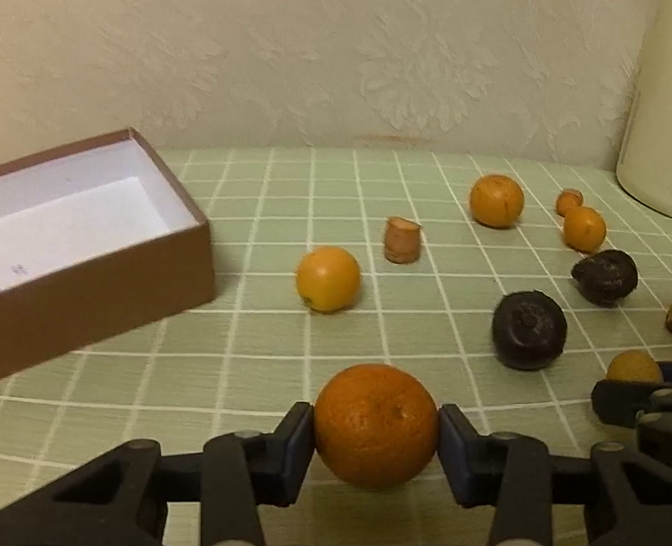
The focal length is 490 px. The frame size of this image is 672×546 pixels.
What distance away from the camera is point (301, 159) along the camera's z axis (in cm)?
43.5

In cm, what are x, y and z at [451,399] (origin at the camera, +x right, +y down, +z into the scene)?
(5.1, 5.7, 20.8)

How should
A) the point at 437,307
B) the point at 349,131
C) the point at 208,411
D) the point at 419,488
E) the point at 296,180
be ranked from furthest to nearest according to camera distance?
the point at 349,131, the point at 296,180, the point at 437,307, the point at 208,411, the point at 419,488

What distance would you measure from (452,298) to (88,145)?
0.318 meters

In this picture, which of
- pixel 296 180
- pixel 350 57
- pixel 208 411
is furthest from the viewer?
pixel 350 57

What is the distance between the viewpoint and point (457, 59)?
1.438ft

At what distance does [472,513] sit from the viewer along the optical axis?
0.158 metres

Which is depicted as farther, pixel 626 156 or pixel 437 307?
pixel 626 156

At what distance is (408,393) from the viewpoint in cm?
13.9

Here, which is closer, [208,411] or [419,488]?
[419,488]

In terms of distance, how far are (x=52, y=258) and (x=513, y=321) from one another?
0.287 metres

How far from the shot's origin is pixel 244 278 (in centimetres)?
27.9

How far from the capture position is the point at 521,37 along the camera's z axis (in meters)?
0.423

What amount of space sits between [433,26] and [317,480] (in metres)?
0.416

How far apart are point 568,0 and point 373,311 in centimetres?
39.5

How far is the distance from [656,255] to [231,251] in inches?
12.77

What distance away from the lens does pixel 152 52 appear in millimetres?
421

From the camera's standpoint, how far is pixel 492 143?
1.594 ft

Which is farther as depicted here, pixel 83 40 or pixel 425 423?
pixel 83 40

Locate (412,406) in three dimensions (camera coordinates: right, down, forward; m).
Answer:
(0.022, 0.039, 0.136)

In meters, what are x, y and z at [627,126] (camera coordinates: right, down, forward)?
(0.305, -0.161, 0.432)

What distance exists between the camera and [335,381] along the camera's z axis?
0.477ft

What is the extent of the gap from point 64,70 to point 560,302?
1.653ft
